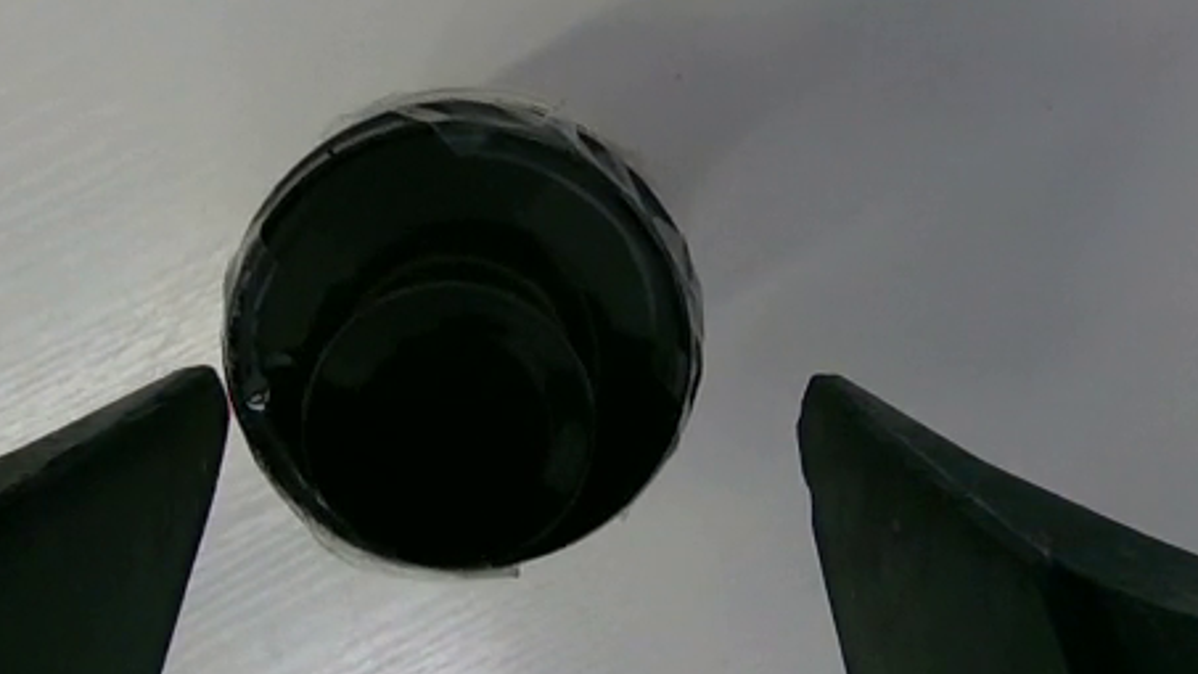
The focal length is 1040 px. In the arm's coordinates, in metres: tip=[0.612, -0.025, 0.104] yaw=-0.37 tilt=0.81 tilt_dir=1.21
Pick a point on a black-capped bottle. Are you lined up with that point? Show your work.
Black-capped bottle: pixel (464, 331)
Spot straight below the gripper: (507, 395)
Error right in the picture ≈ -0.002 m
Error up in the picture ≈ 0.014 m
Picture right, in the arm's axes = (cos(yaw), sin(yaw)) = (cos(-0.37), sin(-0.37)) = (0.932, -0.362)
Picture up, in the arm's axes = (-sin(yaw), cos(yaw)) = (0.362, 0.932)
Move = error right × picture right + error up × picture up = -0.002 × (0.932, -0.362) + 0.014 × (0.362, 0.932) = (0.003, 0.014) m
New position = tip + move = (0.612, -0.025) + (0.003, 0.014) = (0.615, -0.011) m
Distance to move = √(0.003² + 0.014²) = 0.014 m
Lined up (within 0.02 m)? 0.014 < 0.02, so yes
